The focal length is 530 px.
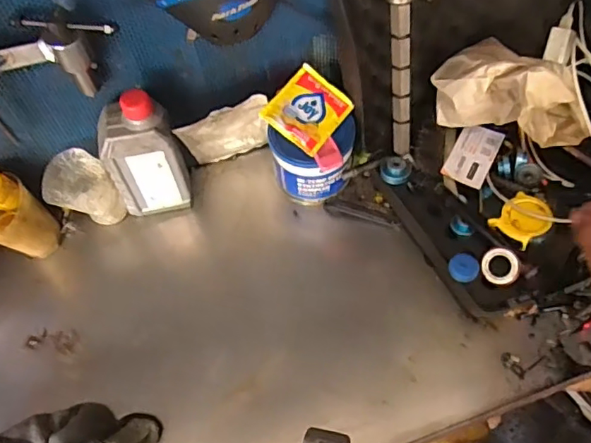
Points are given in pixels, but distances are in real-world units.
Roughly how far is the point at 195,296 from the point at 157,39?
0.981 feet

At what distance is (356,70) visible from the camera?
1.954 feet

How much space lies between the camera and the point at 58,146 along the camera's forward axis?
61.4 centimetres

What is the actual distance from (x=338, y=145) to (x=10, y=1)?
1.152ft

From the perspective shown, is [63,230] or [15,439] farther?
[63,230]

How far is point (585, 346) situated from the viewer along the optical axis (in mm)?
567

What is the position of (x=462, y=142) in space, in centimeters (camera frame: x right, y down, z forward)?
(20.5, -9.7, 64.8)

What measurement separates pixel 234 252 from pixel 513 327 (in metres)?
0.341

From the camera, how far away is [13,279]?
65.4 centimetres

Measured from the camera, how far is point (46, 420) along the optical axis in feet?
1.813

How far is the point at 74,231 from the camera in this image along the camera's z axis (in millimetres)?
681

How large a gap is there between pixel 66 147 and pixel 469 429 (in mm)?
771

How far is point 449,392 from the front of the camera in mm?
555

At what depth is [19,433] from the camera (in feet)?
1.788

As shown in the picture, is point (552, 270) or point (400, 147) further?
point (400, 147)

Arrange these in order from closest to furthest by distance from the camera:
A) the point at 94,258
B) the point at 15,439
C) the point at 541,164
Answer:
1. the point at 15,439
2. the point at 541,164
3. the point at 94,258

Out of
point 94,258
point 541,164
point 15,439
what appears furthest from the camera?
point 94,258

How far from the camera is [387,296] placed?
0.619 metres

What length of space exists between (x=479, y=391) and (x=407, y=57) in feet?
1.169

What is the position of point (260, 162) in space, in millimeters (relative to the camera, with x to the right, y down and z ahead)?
(-47, -81, 729)

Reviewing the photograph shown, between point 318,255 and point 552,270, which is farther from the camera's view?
point 318,255

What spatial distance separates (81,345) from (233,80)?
0.356 metres

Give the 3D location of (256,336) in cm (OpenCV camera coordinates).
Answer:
(-4.5, 13.4, 61.9)
